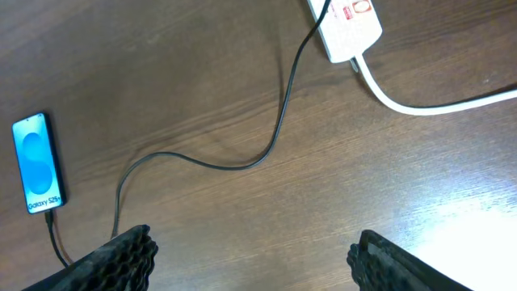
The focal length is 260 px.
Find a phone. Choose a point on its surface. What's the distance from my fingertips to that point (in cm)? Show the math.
Where the fingertips would meet: pixel (255, 241), depth ~ 9.5 cm
Phone: pixel (42, 180), depth ~ 42.5 cm
Ahead = object depth - fingertip depth = 42.5 - 9.5 = 33.0 cm
Right of the fingertips ~ -35.0 cm
Down from the fingertips ~ 2.4 cm
Straight-line distance = sqrt(ahead**2 + right**2 + down**2) = sqrt(33.0**2 + (-35.0)**2 + 2.4**2) = 48.2 cm
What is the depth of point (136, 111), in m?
0.401
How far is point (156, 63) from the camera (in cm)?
39.6
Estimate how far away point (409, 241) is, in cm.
31.4
